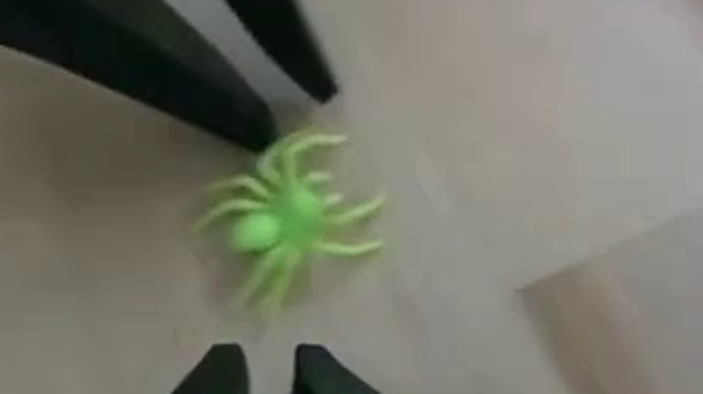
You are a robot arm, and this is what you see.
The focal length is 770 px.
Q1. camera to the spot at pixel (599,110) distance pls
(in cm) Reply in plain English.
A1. The spot at pixel (599,110) has a depth from the camera of 13.5 centimeters.

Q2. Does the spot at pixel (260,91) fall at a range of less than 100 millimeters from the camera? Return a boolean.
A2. false

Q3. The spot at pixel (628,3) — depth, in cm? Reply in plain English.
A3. The z-distance from the camera to the spot at pixel (628,3) is 14.1 centimeters.

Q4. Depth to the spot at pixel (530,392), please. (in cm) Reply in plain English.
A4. Measured from the camera, the spot at pixel (530,392) is 12.1 centimeters away.

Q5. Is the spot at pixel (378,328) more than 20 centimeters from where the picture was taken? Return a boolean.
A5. false

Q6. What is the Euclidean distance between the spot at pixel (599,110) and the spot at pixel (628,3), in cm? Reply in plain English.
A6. The segment joining the spot at pixel (599,110) and the spot at pixel (628,3) has a length of 2.0 centimeters.

